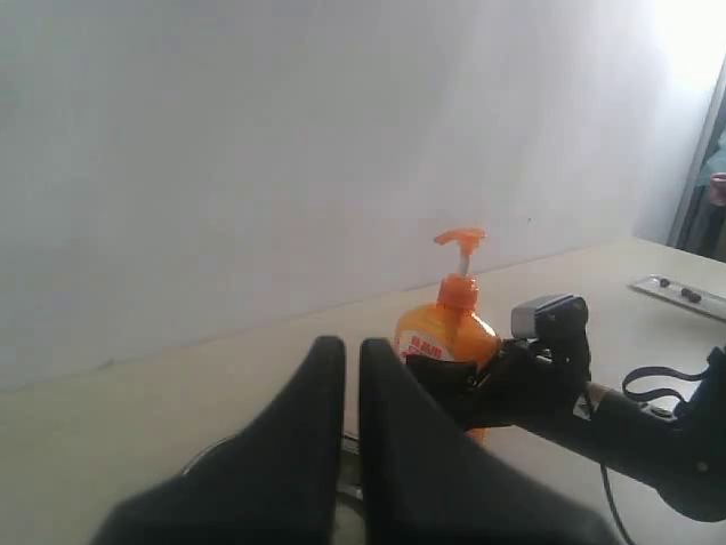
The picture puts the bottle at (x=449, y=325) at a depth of 51 centimeters.
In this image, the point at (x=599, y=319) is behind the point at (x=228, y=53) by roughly 51 centimeters.
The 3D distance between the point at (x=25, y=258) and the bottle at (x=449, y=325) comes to 46 centimeters.
